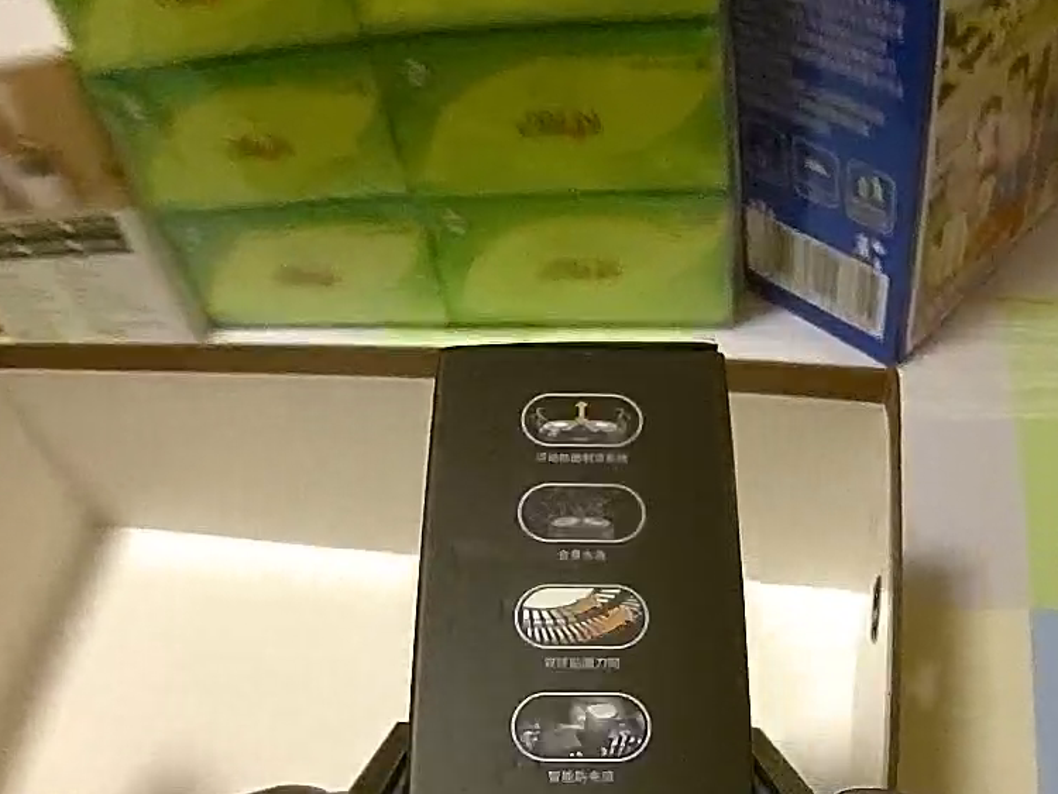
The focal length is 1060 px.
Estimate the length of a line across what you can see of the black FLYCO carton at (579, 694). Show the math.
Physical size ≈ 3.8 cm
Endpoints: (412, 694), (746, 694)
Apparent size = 746 - 412 = 334 px
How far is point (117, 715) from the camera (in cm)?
38.6
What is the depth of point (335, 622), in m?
0.402
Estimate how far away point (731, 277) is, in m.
0.452
